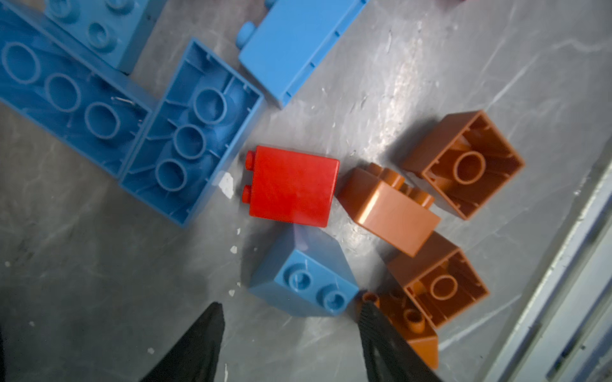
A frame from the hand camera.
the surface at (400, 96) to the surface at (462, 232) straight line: 83 millimeters
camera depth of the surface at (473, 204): 98 millimeters
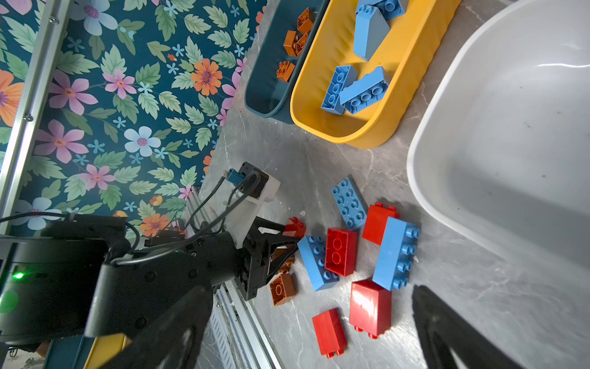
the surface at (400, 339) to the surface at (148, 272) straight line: 242 millimeters
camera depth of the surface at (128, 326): 146 millimeters
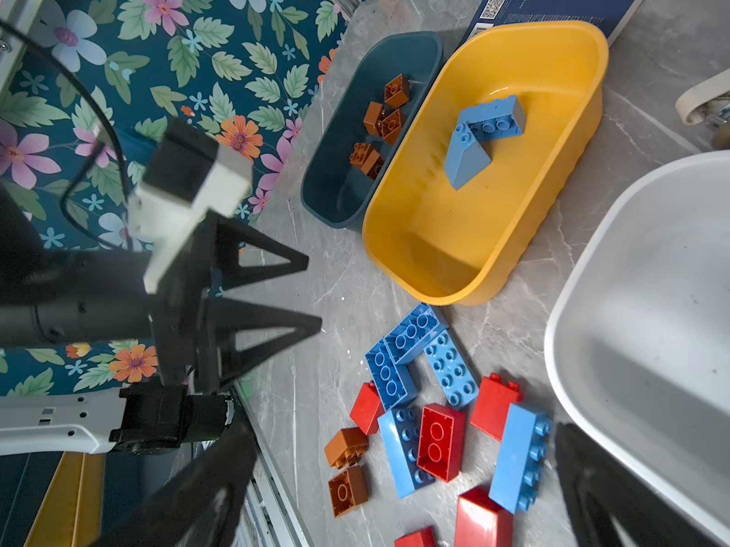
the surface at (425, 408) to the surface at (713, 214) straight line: 245 millimeters
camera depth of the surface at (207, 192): 183 millimeters
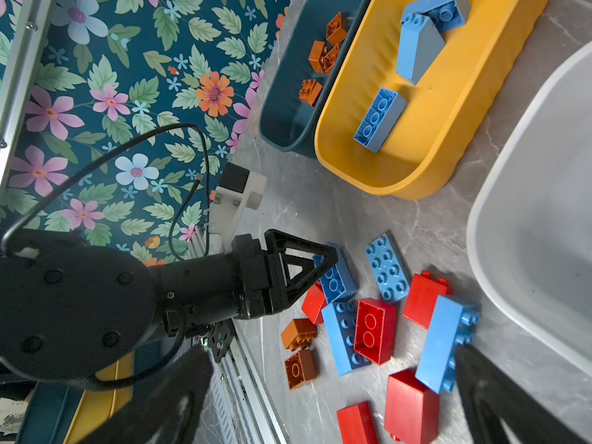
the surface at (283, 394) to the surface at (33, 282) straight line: 302 millimeters
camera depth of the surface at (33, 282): 155 millimeters
